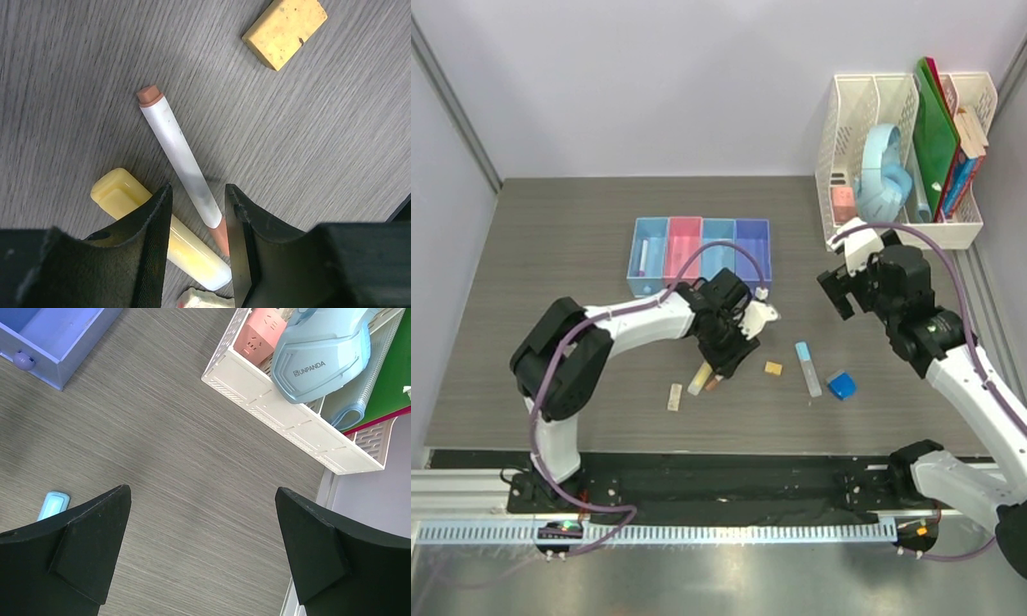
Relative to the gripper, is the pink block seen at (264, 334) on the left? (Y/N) N
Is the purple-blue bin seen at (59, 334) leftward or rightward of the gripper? Left
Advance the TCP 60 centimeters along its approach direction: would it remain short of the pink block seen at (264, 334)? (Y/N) N
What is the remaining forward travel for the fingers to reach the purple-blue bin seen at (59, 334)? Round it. 24 centimeters
